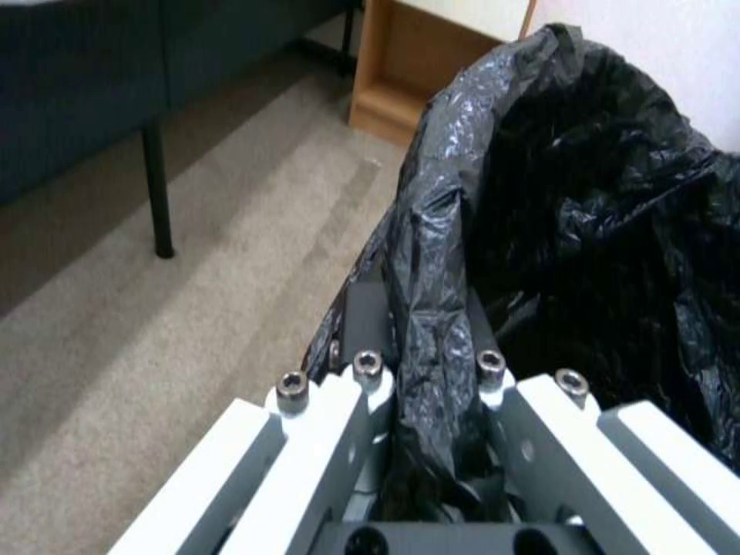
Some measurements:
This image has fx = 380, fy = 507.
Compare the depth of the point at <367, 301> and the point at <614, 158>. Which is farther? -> The point at <614, 158> is deeper.
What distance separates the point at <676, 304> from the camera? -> Approximately 21.0 centimeters.
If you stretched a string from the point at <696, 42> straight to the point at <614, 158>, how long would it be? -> Around 135.3 centimeters, point to point.
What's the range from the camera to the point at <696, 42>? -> That's 111.7 centimeters.
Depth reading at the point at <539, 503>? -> I'd say 7.8 centimeters.
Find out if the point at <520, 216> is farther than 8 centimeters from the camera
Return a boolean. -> true
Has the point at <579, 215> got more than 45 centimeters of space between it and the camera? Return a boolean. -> false
